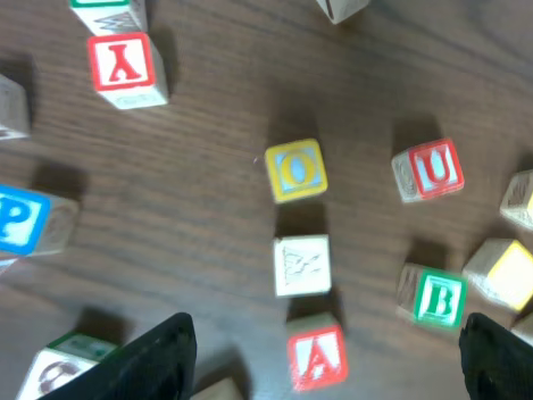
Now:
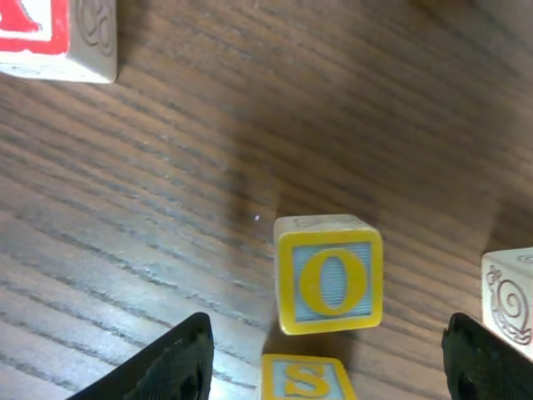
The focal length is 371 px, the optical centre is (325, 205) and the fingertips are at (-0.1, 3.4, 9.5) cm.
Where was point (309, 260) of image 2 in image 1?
[284, 160]
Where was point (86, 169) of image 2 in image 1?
[161, 151]
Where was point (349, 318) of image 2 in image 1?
[310, 186]
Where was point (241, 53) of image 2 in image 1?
[231, 77]
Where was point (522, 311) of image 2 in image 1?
[409, 175]
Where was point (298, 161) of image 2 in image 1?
[271, 126]
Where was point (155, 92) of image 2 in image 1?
[189, 104]
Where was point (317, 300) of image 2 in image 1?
[291, 178]
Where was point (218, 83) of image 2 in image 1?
[221, 93]
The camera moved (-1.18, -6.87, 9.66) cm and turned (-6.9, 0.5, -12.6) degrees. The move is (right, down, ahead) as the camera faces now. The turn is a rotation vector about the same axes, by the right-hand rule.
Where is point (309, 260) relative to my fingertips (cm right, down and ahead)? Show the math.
Same point in image 1: (284, 160)
Lens distortion: small
Without the rotation = (284, 160) rotated by (6.9, -0.5, 12.6) degrees = (296, 106)
Shift in y = 106 - 260 = -154 px
Pixels from centre = 106 - 205 = -99 px
Depth = (focal length × move down - pixels from centre × move ahead) / shift = (371 × (-6.87) - (-99) × 9.66) / (-154) = (-2548.77 - (-956.34)) / (-154) = -1592.43 / (-154) = 10.3 cm
Right of the camera = (x - centre x) × depth / focal length = (309 - 325) × 10.3 / 371 = -0.4 cm
Down from the camera = (y - centre y) × depth / focal length = (260 - 205) × 10.3 / 371 = 1.5 cm
Offset = (right, down, depth) - fingertips = (-0.4, 1.5, 10.3) - (-0.1, 3.4, 9.5) = (-0.3, -1.9, 0.8) cm
Between the fingers? maybe
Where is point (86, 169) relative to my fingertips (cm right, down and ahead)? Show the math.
Same point in image 1: (161, 151)
Lens distortion: small
Without the rotation = (161, 151) rotated by (6.9, -0.5, 12.6) degrees = (173, 68)
Shift in y = 68 - 169 = -101 px
Pixels from centre = 68 - 205 = -137 px
Depth = (focal length × move down - pixels from centre × move ahead) / shift = (371 × (-6.87) - (-137) × 9.66) / (-101) = (-2548.77 - (-1323.42)) / (-101) = -1225.35 / (-101) = 12.1 cm
Right of the camera = (x - centre x) × depth / focal length = (86 - 325) × 12.1 / 371 = -7.8 cm
Down from the camera = (y - centre y) × depth / focal length = (169 - 205) × 12.1 / 371 = -1.2 cm
Offset = (right, down, depth) - fingertips = (-7.8, -1.2, 12.1) - (-0.1, 3.4, 9.5) = (-7.7, -4.6, 2.6) cm
Between the fingers? no
